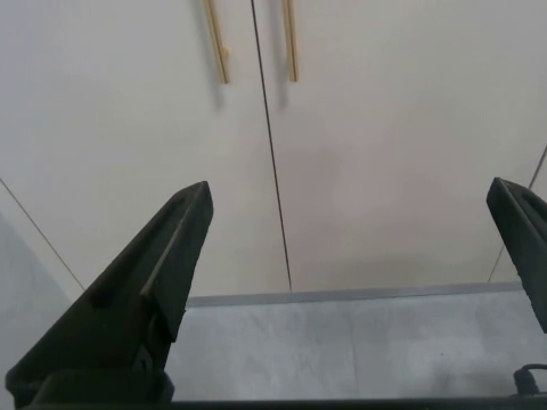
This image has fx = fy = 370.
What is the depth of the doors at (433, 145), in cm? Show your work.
Physical size ≈ 38.0 cm
Endpoints: (279, 145), (543, 145)
Apparent size = 543 − 279 = 264 px
Distance from the camera = focal length × physical size ÷ apparent size = 370 × 38.0 ÷ 264 = 53.3 cm
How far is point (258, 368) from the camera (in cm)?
71.5
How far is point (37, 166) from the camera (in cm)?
51.5
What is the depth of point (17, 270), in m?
0.587
